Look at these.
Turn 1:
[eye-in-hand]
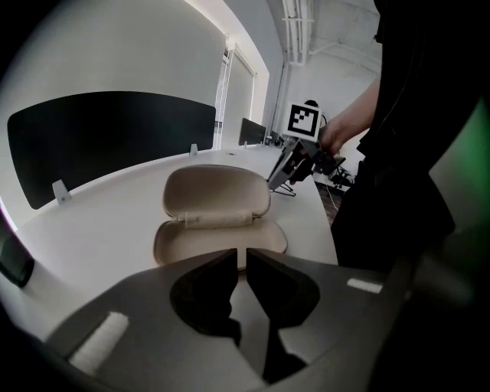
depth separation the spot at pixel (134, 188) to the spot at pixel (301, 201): 8.9 centimeters.
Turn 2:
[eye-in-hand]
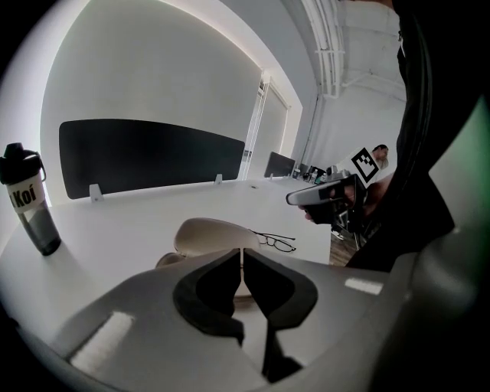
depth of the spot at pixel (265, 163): 137.9 centimeters.
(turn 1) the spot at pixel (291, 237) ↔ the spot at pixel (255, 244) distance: 7.1 centimeters.
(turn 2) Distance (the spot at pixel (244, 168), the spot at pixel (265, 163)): 39.0 centimeters.
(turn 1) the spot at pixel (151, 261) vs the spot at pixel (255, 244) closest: The spot at pixel (151, 261).
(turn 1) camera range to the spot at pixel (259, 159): 68.6 centimeters.
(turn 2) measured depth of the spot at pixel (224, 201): 45.0 centimeters.
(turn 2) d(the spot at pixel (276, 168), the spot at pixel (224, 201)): 81.8 centimeters.
